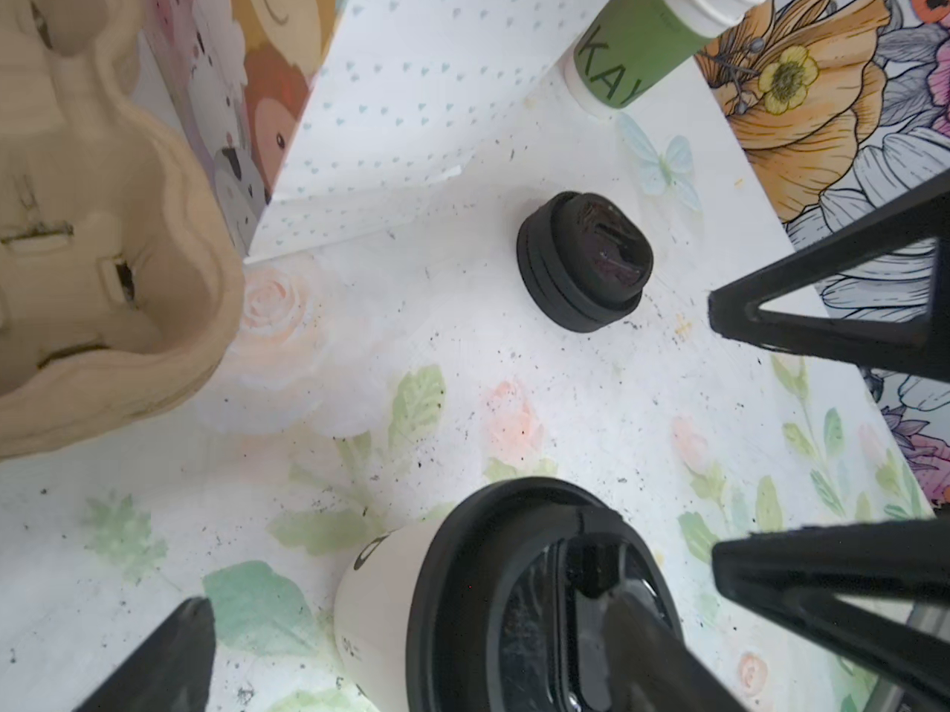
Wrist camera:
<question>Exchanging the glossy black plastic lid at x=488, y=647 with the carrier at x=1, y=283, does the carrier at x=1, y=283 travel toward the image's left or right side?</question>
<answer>right</answer>
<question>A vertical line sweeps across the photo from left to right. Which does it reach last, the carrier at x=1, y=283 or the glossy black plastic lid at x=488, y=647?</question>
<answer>the glossy black plastic lid</answer>
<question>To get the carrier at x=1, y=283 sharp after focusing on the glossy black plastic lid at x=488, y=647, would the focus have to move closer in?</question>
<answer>no</answer>
